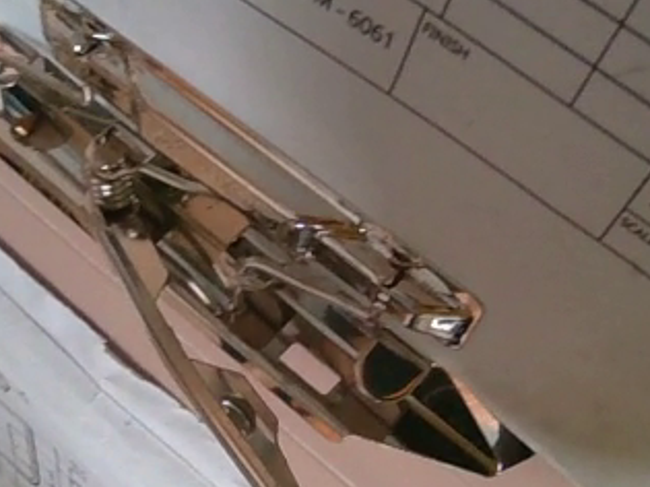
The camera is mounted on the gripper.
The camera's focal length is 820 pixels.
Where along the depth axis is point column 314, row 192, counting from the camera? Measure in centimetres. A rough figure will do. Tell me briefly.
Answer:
Close to 10 cm.
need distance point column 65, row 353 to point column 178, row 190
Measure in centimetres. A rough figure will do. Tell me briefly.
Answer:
approx 7 cm
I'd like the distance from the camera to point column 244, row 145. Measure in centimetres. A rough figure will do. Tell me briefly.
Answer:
Somewhere near 11 cm.
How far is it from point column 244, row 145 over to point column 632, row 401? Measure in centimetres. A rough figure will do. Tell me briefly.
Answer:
They're about 6 cm apart.
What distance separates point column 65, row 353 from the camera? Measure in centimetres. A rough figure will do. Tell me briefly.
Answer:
The camera is 18 cm from point column 65, row 353.
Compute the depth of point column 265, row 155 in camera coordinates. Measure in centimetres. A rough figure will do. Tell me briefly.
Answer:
Approximately 11 cm.
